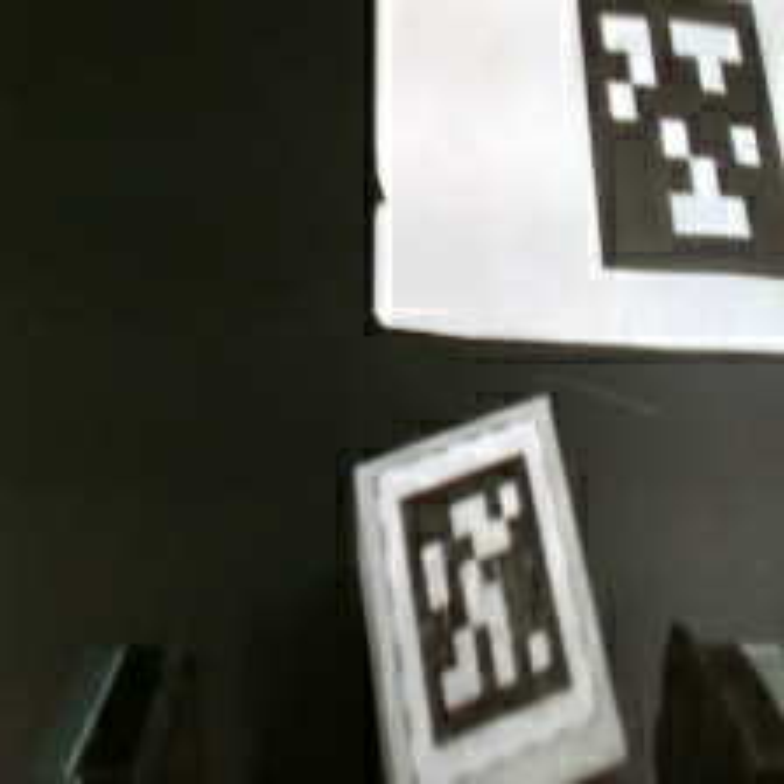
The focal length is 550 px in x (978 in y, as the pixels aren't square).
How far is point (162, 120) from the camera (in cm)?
12.9
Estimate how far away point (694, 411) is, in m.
0.119
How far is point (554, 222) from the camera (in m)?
0.128
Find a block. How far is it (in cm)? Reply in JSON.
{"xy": [488, 656], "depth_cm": 7.6}
